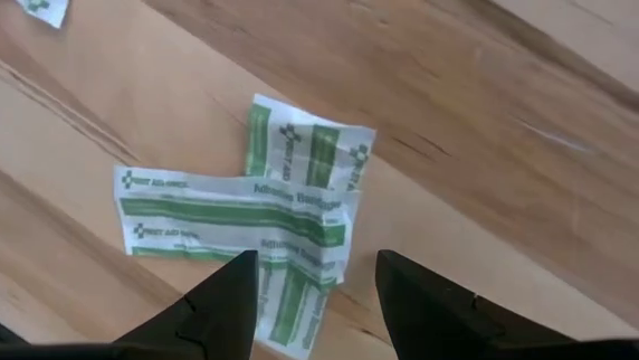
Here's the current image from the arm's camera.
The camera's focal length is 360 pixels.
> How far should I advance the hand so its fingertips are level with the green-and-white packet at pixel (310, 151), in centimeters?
0.7 cm
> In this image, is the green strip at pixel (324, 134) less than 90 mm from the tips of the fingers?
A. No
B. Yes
B. Yes
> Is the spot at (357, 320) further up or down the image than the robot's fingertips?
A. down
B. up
A. down
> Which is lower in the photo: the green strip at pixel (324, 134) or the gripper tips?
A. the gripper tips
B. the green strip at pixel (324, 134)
A. the gripper tips
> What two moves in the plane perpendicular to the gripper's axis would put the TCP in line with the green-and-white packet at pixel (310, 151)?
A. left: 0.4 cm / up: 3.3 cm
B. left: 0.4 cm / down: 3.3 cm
A. left: 0.4 cm / up: 3.3 cm
